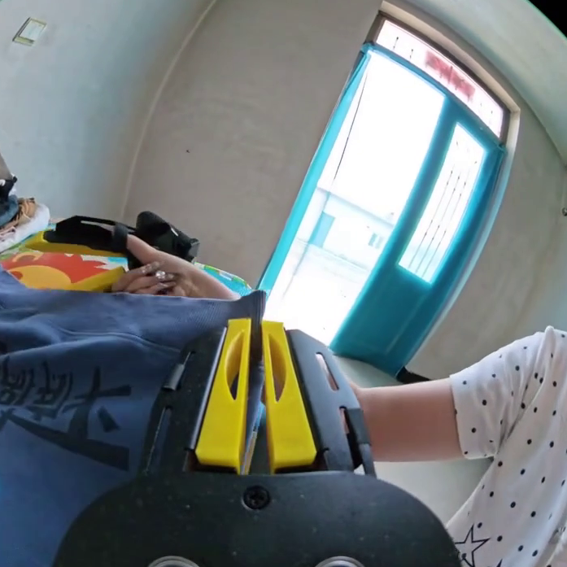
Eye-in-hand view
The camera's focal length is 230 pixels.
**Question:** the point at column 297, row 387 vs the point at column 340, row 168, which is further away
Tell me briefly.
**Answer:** That would be the point at column 340, row 168.

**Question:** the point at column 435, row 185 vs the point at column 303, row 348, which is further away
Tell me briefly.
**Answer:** That would be the point at column 435, row 185.

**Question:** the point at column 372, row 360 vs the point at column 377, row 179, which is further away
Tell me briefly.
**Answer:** That would be the point at column 372, row 360.

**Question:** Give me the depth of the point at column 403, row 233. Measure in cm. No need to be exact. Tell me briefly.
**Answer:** It's roughly 159 cm from the lens.

